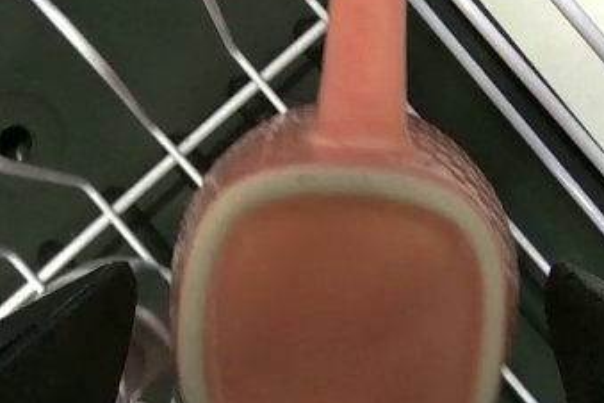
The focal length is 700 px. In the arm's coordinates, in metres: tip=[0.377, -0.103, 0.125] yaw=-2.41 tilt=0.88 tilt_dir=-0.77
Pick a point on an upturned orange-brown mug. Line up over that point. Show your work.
Upturned orange-brown mug: at (346, 345)
Going straight down, the gripper lands at: (335, 270)
Error right in the picture ≈ 0.005 m
Error up in the picture ≈ -0.006 m
Picture right, in the arm's axes = (cos(yaw), sin(yaw)) = (cos(-2.41), sin(-2.41)) = (-0.744, -0.668)
Picture up, in the arm's axes = (-sin(yaw), cos(yaw)) = (0.668, -0.744)
Move = error right · picture right + error up · picture up = 0.005 · (-0.744, -0.668) + (-0.006) · (0.668, -0.744) = (-0.008, 0.001) m
Goal = tip + move = (0.377, -0.103) + (-0.008, 0.001) = (0.369, -0.102) m
Distance to move = √((-0.008)² + 0.001²) = 0.008 m
Lined up to begin with (within 0.02 m)? 0.008 < 0.02, so yes
